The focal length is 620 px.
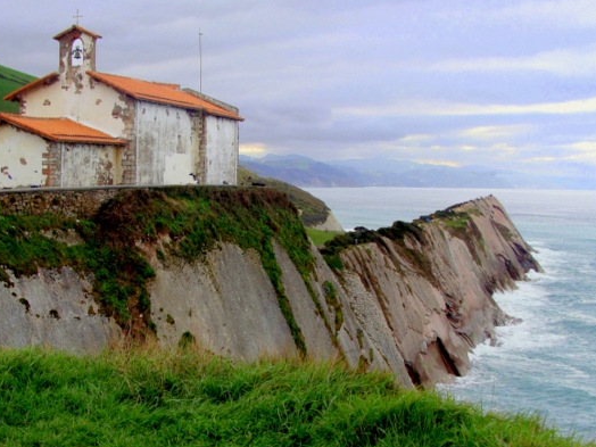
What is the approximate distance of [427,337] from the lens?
3122cm

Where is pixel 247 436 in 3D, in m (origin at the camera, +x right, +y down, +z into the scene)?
(-0.53, 2.23, 6.47)

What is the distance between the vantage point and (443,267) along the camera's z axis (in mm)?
40335

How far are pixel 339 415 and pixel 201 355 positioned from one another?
265 centimetres

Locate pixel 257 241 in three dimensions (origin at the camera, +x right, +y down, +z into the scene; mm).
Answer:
(-1522, 682, 23201)

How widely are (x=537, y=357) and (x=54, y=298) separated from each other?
27.8m

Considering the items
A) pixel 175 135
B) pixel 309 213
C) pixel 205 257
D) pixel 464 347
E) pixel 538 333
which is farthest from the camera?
pixel 309 213

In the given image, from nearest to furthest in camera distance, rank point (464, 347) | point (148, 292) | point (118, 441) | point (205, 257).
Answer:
point (118, 441) → point (148, 292) → point (205, 257) → point (464, 347)

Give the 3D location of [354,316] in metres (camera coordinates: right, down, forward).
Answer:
(2.37, 3.98, 26.75)

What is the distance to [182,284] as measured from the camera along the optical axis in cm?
1797

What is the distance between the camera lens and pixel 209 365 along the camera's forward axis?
8154 mm

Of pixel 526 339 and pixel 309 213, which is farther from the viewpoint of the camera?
pixel 309 213

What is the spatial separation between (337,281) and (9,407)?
21.7 metres

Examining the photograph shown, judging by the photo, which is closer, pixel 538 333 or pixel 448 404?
pixel 448 404

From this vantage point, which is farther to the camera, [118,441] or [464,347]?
[464,347]

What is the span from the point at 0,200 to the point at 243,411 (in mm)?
10251

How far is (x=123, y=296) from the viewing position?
51.8 ft

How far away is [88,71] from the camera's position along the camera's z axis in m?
23.8

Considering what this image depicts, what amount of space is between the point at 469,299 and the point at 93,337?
30.2m

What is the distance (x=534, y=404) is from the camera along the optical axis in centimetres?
2627

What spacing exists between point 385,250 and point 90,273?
21.6 m

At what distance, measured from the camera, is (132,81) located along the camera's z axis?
1040 inches

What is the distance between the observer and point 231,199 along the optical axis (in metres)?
23.8
